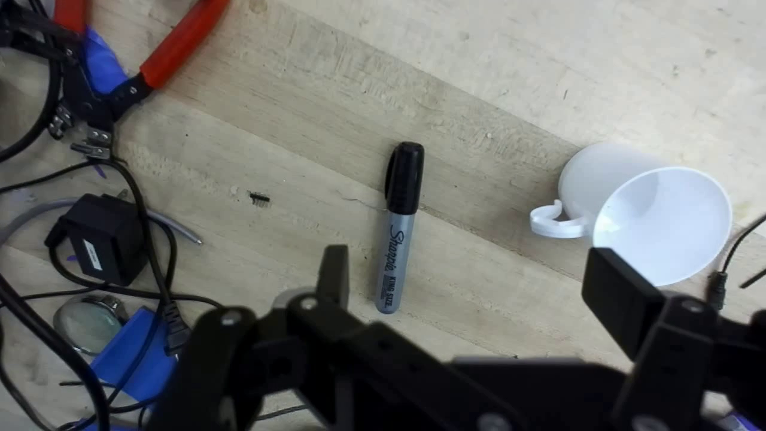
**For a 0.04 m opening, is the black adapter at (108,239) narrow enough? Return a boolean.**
false

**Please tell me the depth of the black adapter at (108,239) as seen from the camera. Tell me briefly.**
The depth of the black adapter at (108,239) is 0.309 m.

